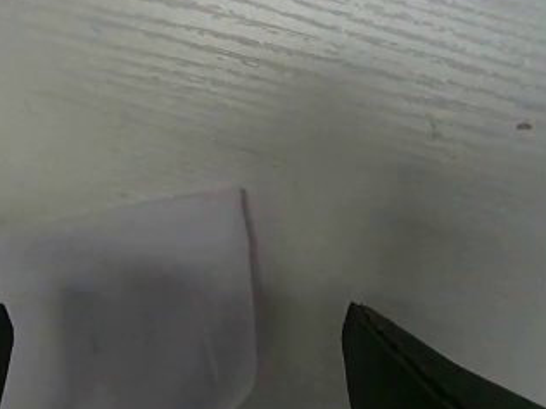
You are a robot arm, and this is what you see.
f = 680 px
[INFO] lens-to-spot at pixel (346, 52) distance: 15.8 centimetres
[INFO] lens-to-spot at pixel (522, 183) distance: 16.0 centimetres
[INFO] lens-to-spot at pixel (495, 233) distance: 16.2 centimetres
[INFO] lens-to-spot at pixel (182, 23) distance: 15.9 centimetres
